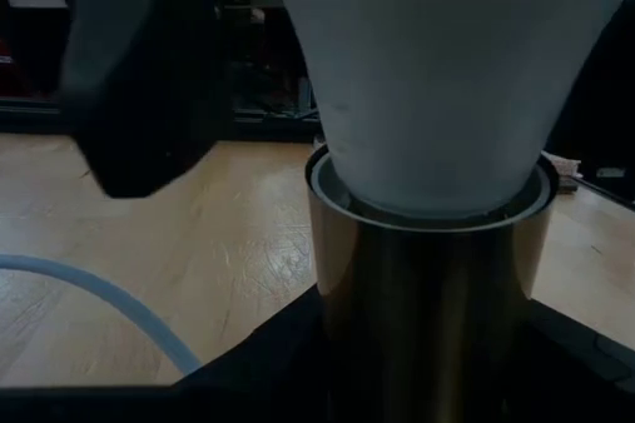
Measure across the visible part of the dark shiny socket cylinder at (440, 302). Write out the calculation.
True size ~ 3.6 cm
Edge pixels: (323, 297), (525, 307)
Size in pixels = sqrt((525 - 323)**2 + (307 - 297)**2) = 202 px
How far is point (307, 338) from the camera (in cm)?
7.4
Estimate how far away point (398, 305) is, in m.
0.064
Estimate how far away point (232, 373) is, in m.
0.060
